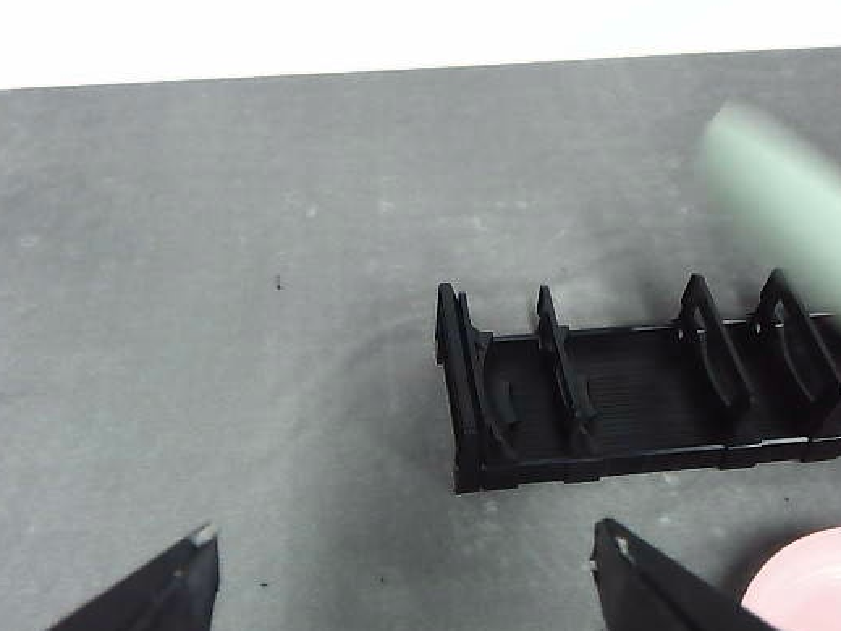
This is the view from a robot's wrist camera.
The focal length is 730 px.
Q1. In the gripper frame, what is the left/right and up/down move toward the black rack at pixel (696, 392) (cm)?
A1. right 20.3 cm, then down 12.7 cm

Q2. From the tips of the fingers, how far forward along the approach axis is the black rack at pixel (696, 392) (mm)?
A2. roughly 379 mm

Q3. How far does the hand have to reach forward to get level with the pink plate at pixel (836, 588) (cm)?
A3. roughly 26.7 cm

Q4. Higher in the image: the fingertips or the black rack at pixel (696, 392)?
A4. the black rack at pixel (696, 392)

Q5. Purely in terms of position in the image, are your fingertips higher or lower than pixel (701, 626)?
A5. higher

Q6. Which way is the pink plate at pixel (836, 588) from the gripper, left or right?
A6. right

